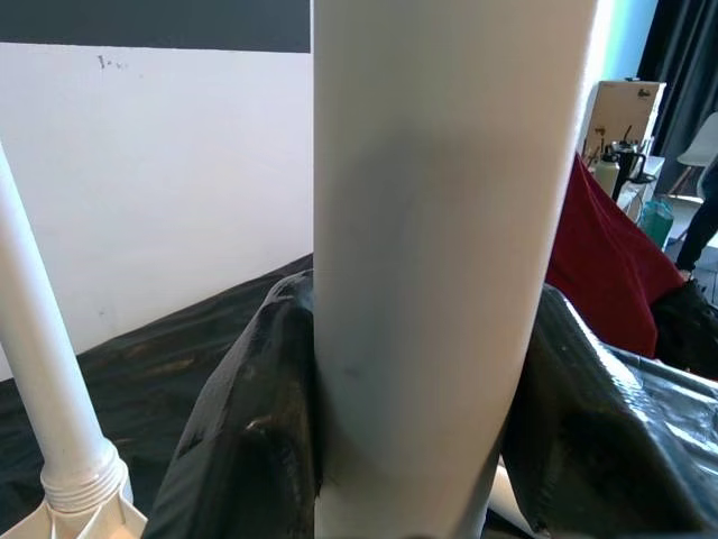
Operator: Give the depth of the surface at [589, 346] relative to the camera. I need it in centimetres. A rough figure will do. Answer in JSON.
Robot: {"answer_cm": 6}
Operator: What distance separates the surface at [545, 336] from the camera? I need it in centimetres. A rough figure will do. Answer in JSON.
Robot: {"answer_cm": 6}
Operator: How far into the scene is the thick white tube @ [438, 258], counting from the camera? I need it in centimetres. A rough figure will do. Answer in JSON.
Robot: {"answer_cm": 5}
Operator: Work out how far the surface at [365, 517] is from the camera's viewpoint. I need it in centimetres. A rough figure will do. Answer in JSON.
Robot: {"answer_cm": 7}
